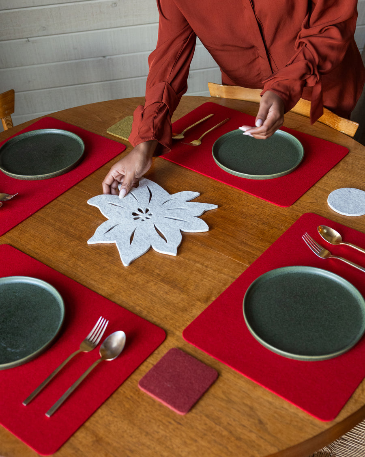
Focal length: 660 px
Tell me the distance between the camera and the red felt placemat at x=258, y=188. Answer: Depth: 1.42 m.
Camera-to-silver fork at x=83, y=348 range? Answer: Roughly 1.09 m from the viewpoint.
checking depth order, the silver spoon at x=105, y=354 or the gray felt poinsettia trivet at x=148, y=219 nearer the camera? Answer: The silver spoon, I think.
The red square felt coaster at x=178, y=380 is less than 2.5 m from camera, true? Yes or no? Answer: yes
Please estimate how far the red square felt coaster at x=178, y=380 lies from the gray felt poinsettia trivet at x=148, y=219. Answer: It comes to 0.40 m.
